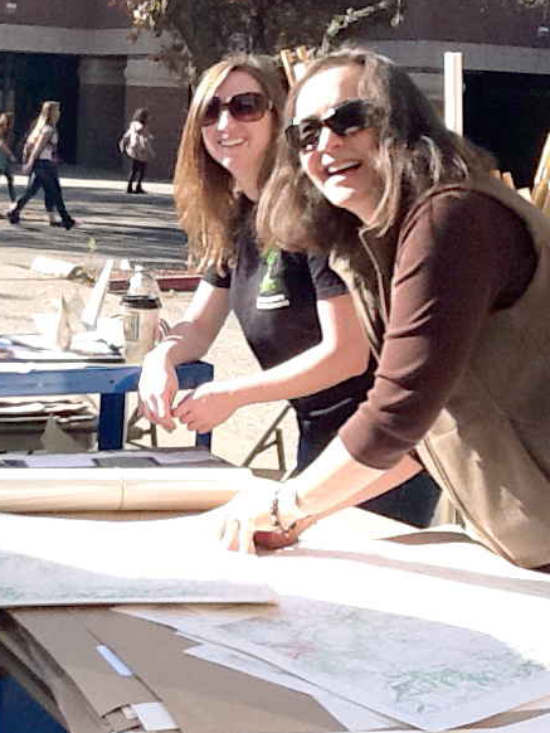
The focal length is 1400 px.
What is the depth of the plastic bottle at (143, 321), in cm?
425.4
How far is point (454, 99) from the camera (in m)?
3.229
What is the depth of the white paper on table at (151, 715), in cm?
170.6
